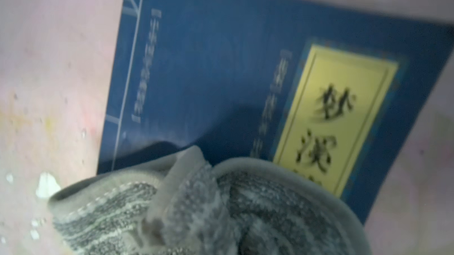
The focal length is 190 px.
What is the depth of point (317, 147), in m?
0.087
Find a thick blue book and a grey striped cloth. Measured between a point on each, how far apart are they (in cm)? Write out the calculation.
Thick blue book: at (291, 81), depth ≈ 8.8 cm
Grey striped cloth: at (143, 202), depth ≈ 8.9 cm
Difference across the image ≈ 8.7 cm
Depth difference = 8.9 − 8.8 = 0.1 cm
Straight-line distance = √(difference across the image² + depth difference²) = √(8.7² + 0.1²) = 8.7 cm
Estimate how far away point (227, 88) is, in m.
0.091
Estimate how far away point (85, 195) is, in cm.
8.7
